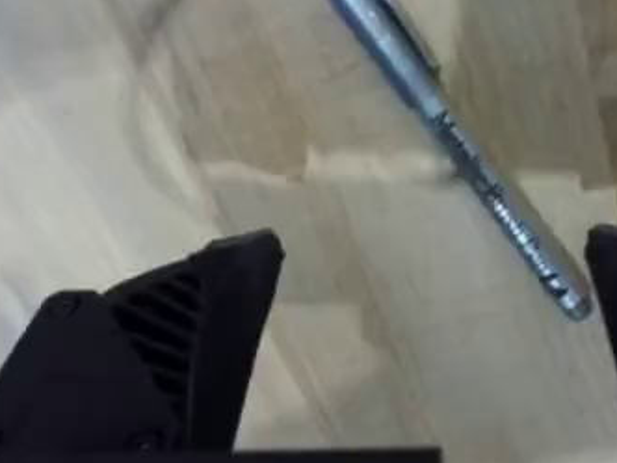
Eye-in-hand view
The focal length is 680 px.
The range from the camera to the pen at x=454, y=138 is 20.7 cm.
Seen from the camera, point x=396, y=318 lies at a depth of 25.3 cm.
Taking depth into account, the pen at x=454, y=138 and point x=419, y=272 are 5.6 cm apart.
